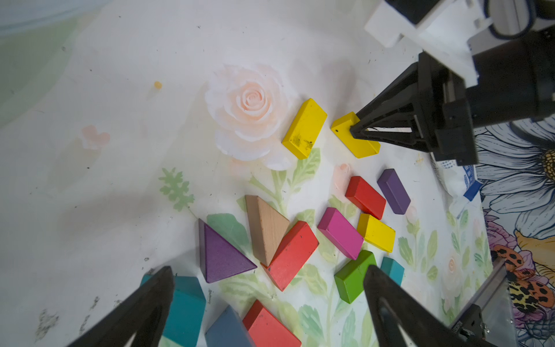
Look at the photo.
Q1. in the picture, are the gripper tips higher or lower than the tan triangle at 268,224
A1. Lower.

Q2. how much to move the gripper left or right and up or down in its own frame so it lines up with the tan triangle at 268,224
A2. Left 0.2 centimetres and down 3.0 centimetres.

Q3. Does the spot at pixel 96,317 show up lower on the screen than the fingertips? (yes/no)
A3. Yes.

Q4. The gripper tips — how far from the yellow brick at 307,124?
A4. 16.2 centimetres.

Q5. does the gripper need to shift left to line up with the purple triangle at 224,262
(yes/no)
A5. Yes.

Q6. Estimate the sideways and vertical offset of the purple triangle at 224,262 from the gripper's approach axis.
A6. Left 3.6 centimetres and down 3.9 centimetres.

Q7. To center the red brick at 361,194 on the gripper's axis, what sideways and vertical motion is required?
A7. Right 11.7 centimetres and down 5.4 centimetres.

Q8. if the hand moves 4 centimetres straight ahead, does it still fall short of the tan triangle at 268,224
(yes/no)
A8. Yes.

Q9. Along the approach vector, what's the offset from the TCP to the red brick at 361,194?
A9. 14.8 centimetres.

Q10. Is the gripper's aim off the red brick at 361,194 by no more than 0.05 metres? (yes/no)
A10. No.

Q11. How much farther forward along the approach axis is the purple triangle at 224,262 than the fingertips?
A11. 4.0 centimetres.

